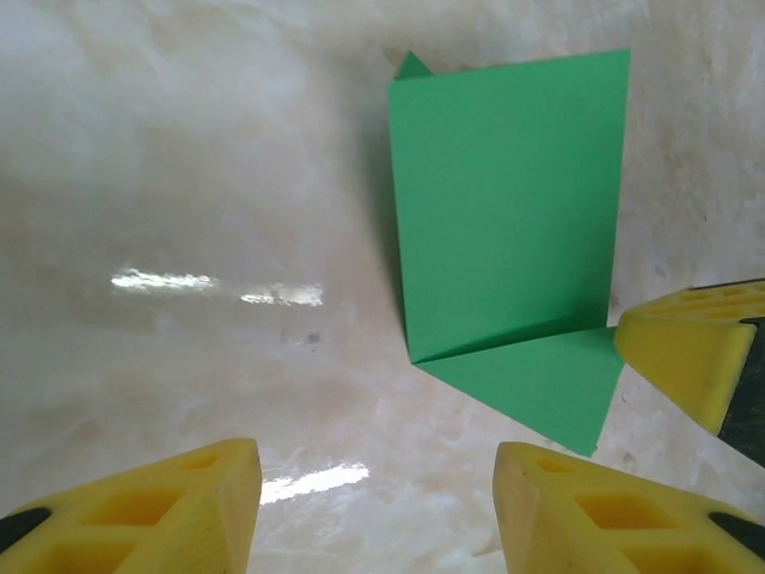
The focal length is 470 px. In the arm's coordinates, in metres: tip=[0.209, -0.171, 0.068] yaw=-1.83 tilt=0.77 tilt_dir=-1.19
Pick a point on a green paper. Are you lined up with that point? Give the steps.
Green paper: pixel (508, 150)
Spot straight below the gripper: (258, 400)
Gap right in the picture ≈ 0.060 m
Gap up in the picture ≈ 0.075 m
Picture right, in the arm's axes = (cos(yaw), sin(yaw)) = (cos(-1.83), sin(-1.83)) = (-0.256, -0.967)
Picture up, in the arm's axes = (-sin(yaw), cos(yaw)) = (0.967, -0.256)
Move = gap right × picture right + gap up × picture up = 0.060 × (-0.256, -0.967) + 0.075 × (0.967, -0.256) = (0.057, -0.077) m
Target = tip + move = (0.209, -0.171) + (0.057, -0.077) = (0.266, -0.248) m
Length of the move = √(0.057² + (-0.077)²) = 0.096 m
Lined up (within 0.02 m)? 0.096 ≥ 0.02, so no
